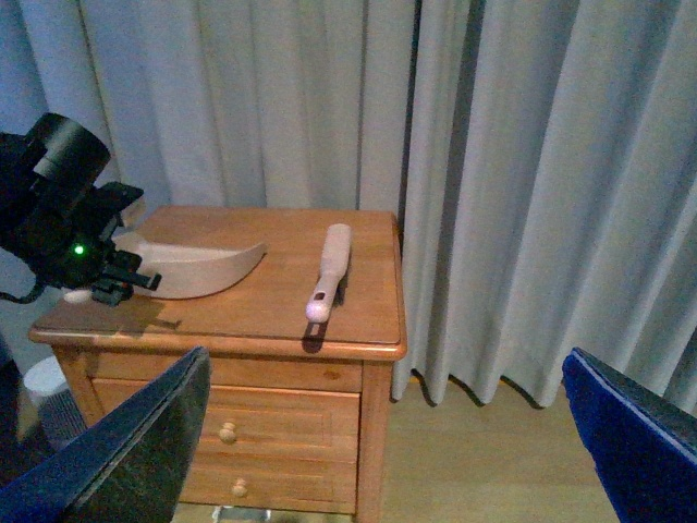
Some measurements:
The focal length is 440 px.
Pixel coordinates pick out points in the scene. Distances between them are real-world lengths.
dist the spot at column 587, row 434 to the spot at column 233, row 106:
813 mm
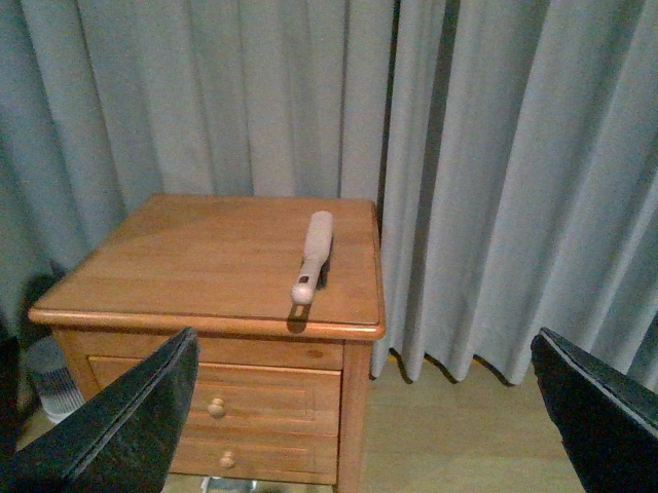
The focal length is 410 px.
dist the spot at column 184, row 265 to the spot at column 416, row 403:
702 mm
